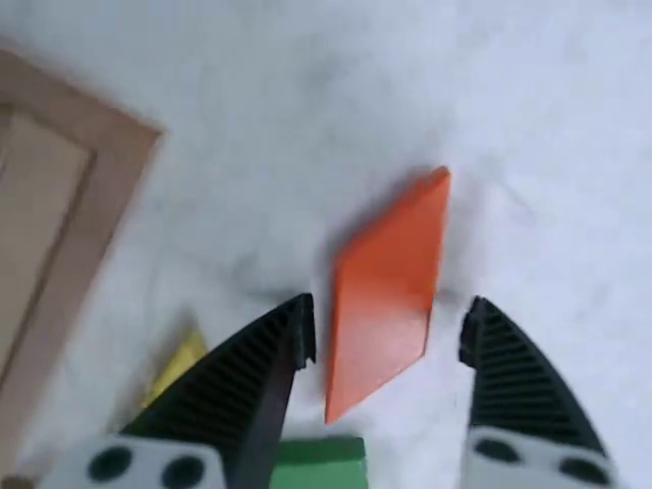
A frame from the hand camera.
Q1. So how far away from us is the orange parallelogram near 386,295 in this picture?
1) 24.1 cm 2) 11.6 cm
A1. 2

Q2. The spot at pixel 200,331 further away than the spot at pixel 98,83?
1) No 2) Yes
A2. 2

Q3. Estimate the distance from the camera to the white table near 509,102.
1) 10.8 cm 2) 7.6 cm 3) 21.4 cm 4) 15.2 cm
A3. 1

Q4. Given 30 cm, is the spot at pixel 105,215 nearer the camera than that?
1) Yes 2) No
A4. 1

Q5. How far is the orange parallelogram near 386,295 away from the white table near 509,102?
1) 2.8 cm 2) 3.9 cm 3) 5.5 cm
A5. 3

Q6. Determine whether the spot at pixel 168,350 is positioned at a distance of less than 28 cm from the camera.
1) No 2) Yes
A6. 2

Q7. distance camera the spot at pixel 595,78
1) 7.3 cm 2) 10.6 cm
A7. 2

Q8. What's the camera's distance to the spot at pixel 144,278?
1) 25.3 cm 2) 12.0 cm 3) 113.0 cm 4) 53.5 cm
A8. 2

